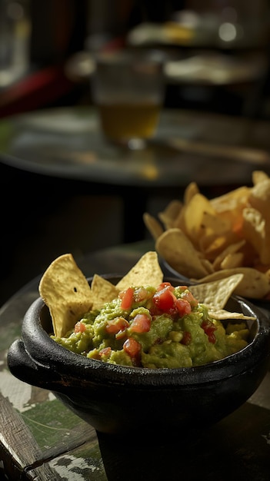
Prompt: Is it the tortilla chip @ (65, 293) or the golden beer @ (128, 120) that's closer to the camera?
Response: The tortilla chip

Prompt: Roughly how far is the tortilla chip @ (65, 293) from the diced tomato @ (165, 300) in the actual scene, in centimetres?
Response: 7.6 centimeters

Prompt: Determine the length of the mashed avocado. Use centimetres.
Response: 12.5 centimeters

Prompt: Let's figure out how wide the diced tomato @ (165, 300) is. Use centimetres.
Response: 1.3 centimeters

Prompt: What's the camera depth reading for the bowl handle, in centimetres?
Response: 69.3 centimeters

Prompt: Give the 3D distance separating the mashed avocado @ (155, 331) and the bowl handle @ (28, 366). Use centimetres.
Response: 8.3 centimeters

